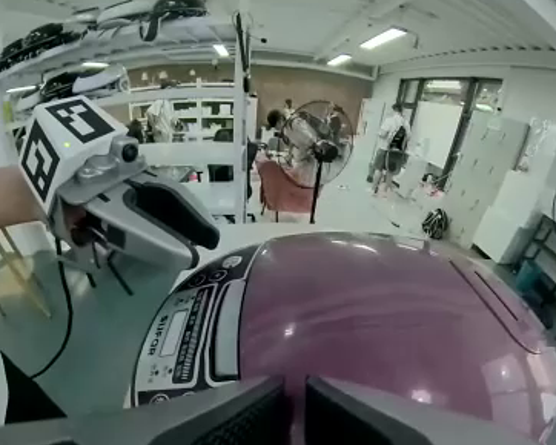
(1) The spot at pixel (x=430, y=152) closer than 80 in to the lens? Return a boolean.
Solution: false
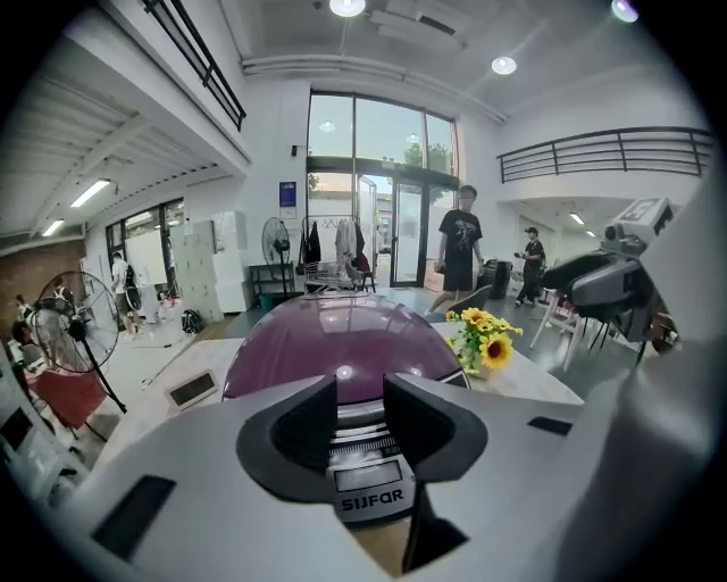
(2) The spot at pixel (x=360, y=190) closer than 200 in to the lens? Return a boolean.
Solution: true
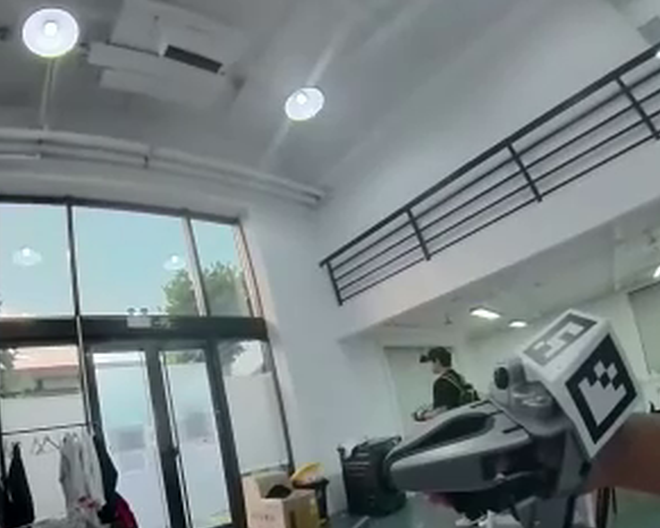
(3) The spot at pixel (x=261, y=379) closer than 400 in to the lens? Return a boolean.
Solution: true
